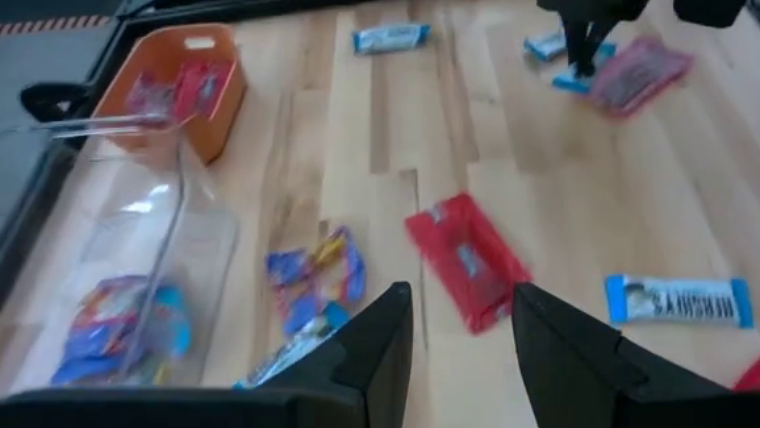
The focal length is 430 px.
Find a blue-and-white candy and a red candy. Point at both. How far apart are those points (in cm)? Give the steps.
Blue-and-white candy: at (677, 300), depth ≈ 28.7 cm
Red candy: at (462, 261), depth ≈ 32.7 cm
Difference across the image ≈ 14.5 cm
Depth difference = 32.7 − 28.7 = 4.0 cm
Total distance = √(difference across the image² + depth difference²) = √(14.5² + 4.0²) = 15.0 cm
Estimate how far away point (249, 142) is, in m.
0.430
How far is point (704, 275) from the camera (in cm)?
30.4
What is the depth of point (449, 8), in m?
0.512
